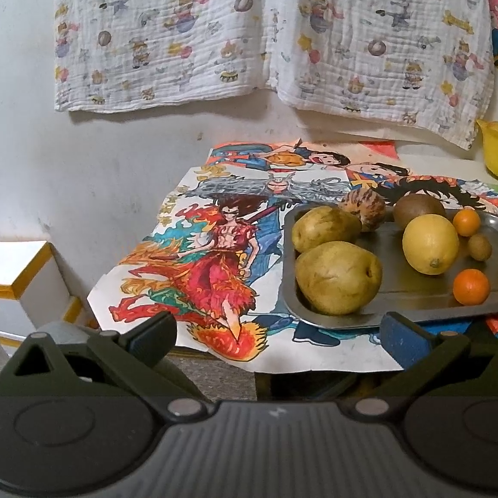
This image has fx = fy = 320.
> If I push the small brown round fruit at (480, 247) from its left side, will it move away from the centre or toward the centre of the photo?
Away from the centre
> If you nudge a selection box from the small orange ball-shaped fruit at (470, 284) to the pear at (338, 277) on this image using arrow keys, do you press left or right?
Left
> If a line-scan sensor read this frame column by column starting from the left edge, which would it capture first, the small orange ball-shaped fruit at (470, 284) or the pear at (338, 277)?
The pear
